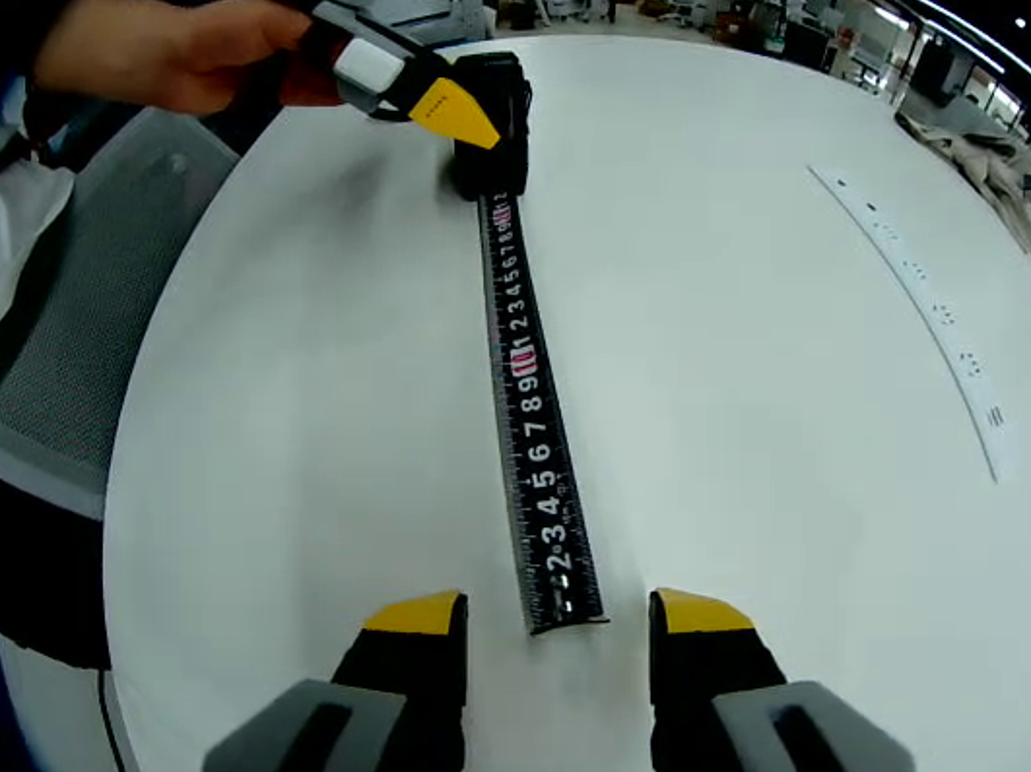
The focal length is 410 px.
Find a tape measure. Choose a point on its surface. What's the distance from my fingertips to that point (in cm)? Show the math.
Where the fingertips would meet: pixel (572, 589), depth ≈ 12.5 cm
Tape measure: pixel (560, 590), depth ≈ 12.4 cm
Ahead = object depth - fingertip depth = 12.4 - 12.5 = -0.1 cm
Right of the fingertips ≈ -0.4 cm
Down from the fingertips ≈ 0.0 cm
Straight-line distance = √(ahead² + right² + down²) = √((-0.1)² + (-0.4)² + 0.0²) = 0.4 cm
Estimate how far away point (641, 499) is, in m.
0.153
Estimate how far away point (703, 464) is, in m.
0.159
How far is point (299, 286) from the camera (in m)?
0.204
